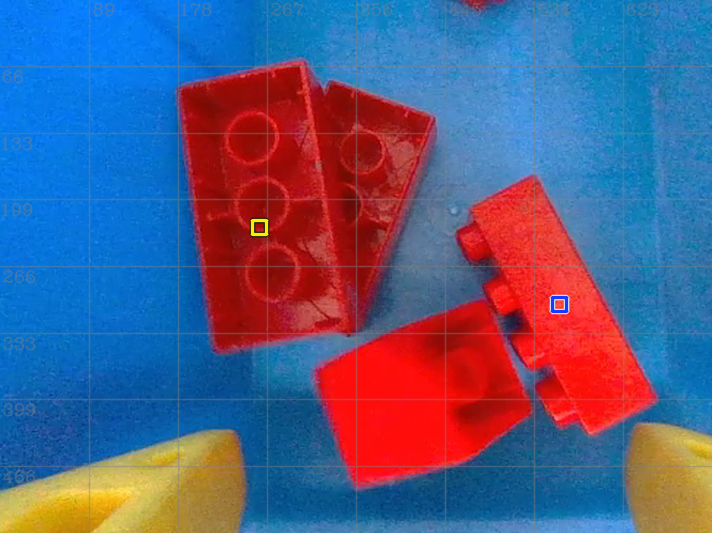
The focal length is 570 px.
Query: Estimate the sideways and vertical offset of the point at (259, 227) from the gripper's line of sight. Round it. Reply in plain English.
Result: The planar move that aligns the end effector with the point at (259, 227) is 0.04 metres left and 0.02 metres up.
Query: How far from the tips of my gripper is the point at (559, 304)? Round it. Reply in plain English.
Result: Measured at the fingertips, my distance to the point at (559, 304) is 0.06 metres.
